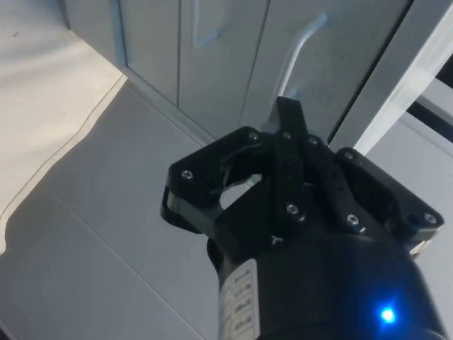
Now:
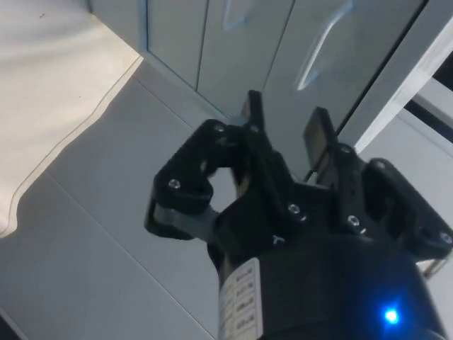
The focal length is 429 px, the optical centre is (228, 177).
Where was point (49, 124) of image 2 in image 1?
[33, 144]
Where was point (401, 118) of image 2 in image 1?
[404, 122]
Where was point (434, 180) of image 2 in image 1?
[439, 184]
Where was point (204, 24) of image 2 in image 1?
[179, 39]
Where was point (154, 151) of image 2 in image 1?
[153, 162]
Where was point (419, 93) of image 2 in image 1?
[423, 95]
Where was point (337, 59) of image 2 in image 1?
[315, 76]
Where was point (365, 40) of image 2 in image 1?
[342, 56]
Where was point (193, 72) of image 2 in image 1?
[173, 88]
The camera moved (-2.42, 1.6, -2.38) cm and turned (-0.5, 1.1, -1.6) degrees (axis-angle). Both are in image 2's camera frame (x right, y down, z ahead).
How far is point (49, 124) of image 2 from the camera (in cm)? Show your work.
Same point in image 1: (33, 144)
Lens distortion: small
Without the rotation = (33, 144) rotated by (0.5, -1.1, 1.6) degrees = (24, 134)
Parallax in x = 24 - 49 = -25 px
Pixels from centre = 24 - 228 = -204 px
Depth = (focal length · move right - pixels from centre · move ahead) / parallax = (429 · (-2.42) - (-204) · (-2.38)) / (-25) = (-1038.18 - 485.52) / (-25) = -1523.7 / (-25) = 60.9 cm
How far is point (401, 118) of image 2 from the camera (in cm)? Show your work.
Same point in image 1: (404, 122)
Lens distortion: small
Without the rotation = (404, 122) rotated by (0.5, -1.1, 1.6) degrees = (396, 123)
Parallax in x = 396 - 401 = -5 px, too small to triangulate
Depth by eye ≈ 116.6 cm
